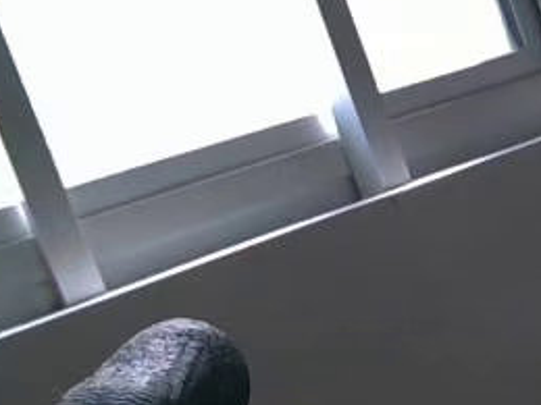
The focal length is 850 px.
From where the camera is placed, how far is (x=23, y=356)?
0.315 metres

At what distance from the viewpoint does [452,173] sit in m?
0.379

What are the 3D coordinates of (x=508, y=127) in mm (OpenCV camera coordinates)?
(140, -45, 487)

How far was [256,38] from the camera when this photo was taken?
1.503 feet

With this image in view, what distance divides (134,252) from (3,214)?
58 mm

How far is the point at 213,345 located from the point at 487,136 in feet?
1.349

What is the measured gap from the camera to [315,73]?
46.5 centimetres

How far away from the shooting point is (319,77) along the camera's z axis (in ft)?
1.526

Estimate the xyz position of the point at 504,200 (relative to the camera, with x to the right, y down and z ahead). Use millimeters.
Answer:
(109, -1, 385)

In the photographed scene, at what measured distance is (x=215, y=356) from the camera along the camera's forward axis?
94 mm

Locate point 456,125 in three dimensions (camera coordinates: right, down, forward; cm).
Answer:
(10.6, -4.4, 47.7)

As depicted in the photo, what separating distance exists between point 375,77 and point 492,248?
4.95 inches

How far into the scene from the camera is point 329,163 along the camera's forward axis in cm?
45.0

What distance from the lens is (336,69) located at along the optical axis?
455 millimetres

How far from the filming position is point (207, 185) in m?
0.427

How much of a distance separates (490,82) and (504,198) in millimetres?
131

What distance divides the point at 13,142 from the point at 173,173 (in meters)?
0.072

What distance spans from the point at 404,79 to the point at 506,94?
0.206ft
